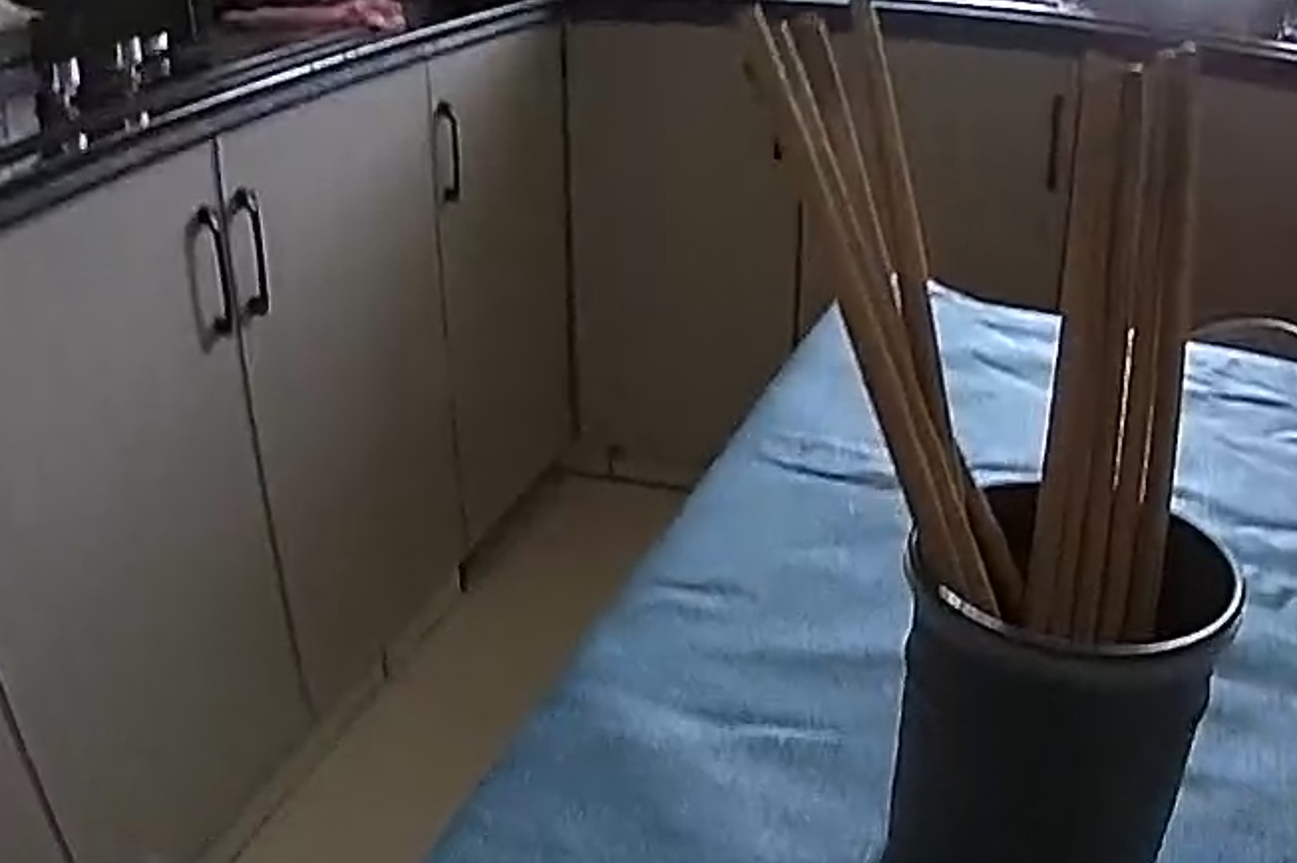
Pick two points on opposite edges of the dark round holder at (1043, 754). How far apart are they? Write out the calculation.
Real size: about 7.1 cm
Opposite edges: (901, 717), (1192, 740)
Size in pixels = sqrt((1192 - 901)^2 + (740 - 717)^2) = 292 px
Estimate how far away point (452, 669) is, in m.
1.539
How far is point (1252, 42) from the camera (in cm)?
141.5
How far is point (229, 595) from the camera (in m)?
1.163
